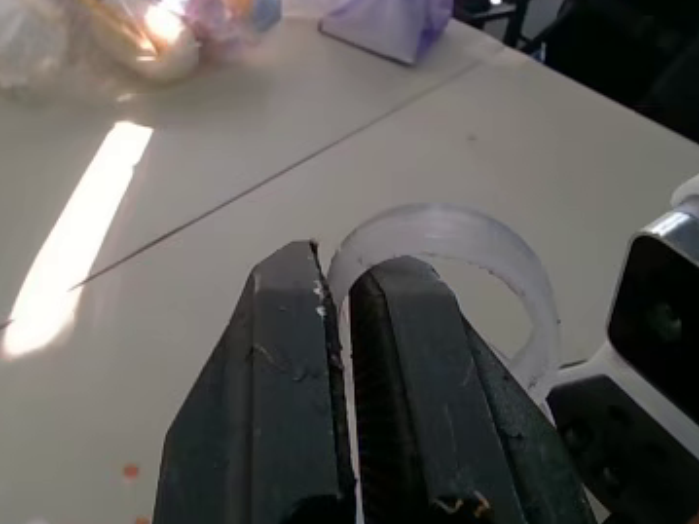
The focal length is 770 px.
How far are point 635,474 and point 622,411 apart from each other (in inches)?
0.59

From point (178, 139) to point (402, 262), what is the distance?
1.417ft

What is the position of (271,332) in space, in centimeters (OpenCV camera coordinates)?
(-0.8, 0.7, 7.5)

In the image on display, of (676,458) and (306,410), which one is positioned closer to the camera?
(306,410)

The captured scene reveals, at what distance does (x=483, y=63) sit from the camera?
0.73 m

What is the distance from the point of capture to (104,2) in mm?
500

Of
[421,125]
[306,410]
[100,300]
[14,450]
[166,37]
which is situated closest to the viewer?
[306,410]

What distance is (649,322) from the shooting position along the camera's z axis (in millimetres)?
165

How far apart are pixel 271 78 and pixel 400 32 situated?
139mm

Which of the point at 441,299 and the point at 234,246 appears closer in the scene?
the point at 441,299

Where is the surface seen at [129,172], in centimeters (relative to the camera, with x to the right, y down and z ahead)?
(-13.6, -5.5, 46.0)

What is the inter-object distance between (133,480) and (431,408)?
0.912ft

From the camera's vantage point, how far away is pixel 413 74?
66.9 cm

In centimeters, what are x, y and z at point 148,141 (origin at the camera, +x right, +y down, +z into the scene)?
(-13.2, -7.9, 48.8)

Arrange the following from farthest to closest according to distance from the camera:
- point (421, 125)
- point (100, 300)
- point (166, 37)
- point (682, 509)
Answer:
point (421, 125) → point (166, 37) → point (100, 300) → point (682, 509)

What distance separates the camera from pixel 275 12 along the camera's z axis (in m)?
0.58

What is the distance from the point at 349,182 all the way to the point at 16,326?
24.5 cm

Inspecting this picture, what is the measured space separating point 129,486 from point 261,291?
26.2 cm

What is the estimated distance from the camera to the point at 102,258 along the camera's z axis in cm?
40.3

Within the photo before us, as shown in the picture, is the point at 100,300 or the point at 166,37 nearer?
the point at 100,300

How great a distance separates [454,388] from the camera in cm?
7.0

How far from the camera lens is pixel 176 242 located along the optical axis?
428 mm

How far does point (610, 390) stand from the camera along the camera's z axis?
18.7 centimetres
